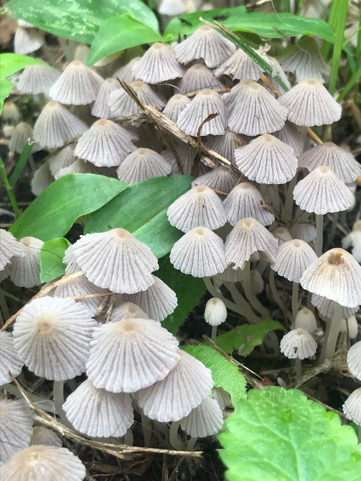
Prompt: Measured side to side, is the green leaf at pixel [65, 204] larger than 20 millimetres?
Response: No.

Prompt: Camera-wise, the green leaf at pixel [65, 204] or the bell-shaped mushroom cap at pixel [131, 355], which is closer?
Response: The bell-shaped mushroom cap is closer.

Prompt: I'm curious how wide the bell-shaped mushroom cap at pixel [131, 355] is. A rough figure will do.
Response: Approximately 13 millimetres.

